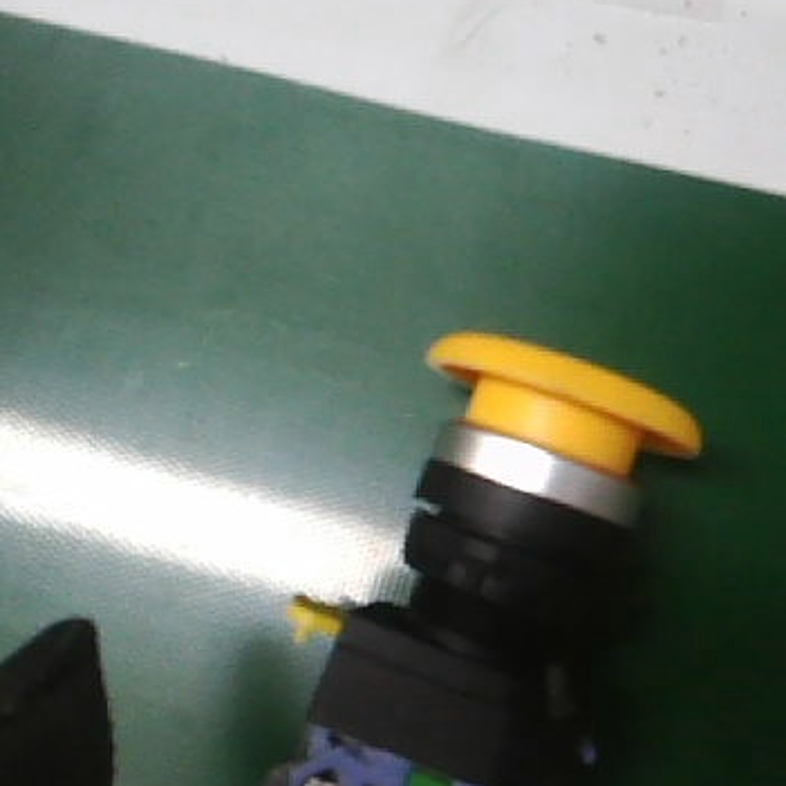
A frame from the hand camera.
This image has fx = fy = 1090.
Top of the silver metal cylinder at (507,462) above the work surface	1.2 inches
